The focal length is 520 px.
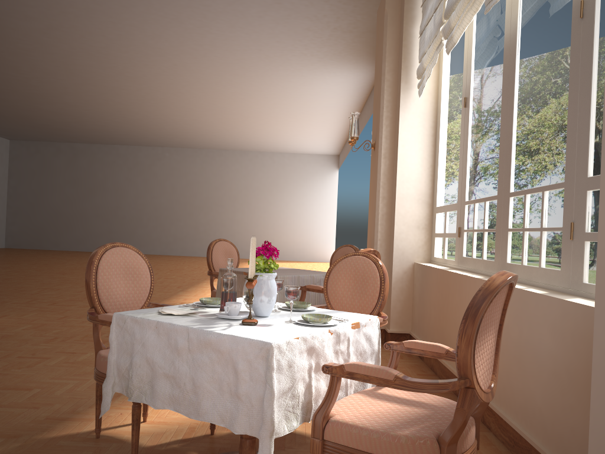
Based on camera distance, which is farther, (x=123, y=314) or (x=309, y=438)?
(x=309, y=438)

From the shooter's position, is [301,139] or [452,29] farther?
[301,139]

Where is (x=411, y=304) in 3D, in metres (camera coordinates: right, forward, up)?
(1.01, 4.88, -0.66)

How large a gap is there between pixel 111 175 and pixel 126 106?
6.94m

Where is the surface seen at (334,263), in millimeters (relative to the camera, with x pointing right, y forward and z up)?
(184, 2987, -174)

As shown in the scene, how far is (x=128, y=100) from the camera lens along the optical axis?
12494 mm

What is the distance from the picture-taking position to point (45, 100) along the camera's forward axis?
12818 mm

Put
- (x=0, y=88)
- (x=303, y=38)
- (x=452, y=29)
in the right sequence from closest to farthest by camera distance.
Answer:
(x=452, y=29)
(x=303, y=38)
(x=0, y=88)

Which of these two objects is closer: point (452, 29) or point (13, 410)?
point (13, 410)

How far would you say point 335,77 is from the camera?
9888 mm

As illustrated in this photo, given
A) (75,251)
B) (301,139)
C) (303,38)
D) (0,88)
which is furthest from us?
(75,251)

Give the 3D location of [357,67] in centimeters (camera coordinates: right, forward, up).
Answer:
(97, 928, 293)

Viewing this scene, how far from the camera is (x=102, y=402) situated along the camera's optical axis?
79.6 inches

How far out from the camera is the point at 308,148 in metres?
18.2

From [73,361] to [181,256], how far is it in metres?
15.2

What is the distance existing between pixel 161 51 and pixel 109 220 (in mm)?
11853

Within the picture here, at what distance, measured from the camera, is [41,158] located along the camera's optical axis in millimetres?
19428

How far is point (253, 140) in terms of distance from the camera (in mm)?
17255

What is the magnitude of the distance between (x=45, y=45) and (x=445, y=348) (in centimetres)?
917

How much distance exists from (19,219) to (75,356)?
17.8 meters

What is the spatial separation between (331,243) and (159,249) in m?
6.36

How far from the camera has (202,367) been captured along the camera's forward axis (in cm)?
176

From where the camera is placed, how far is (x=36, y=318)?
550cm
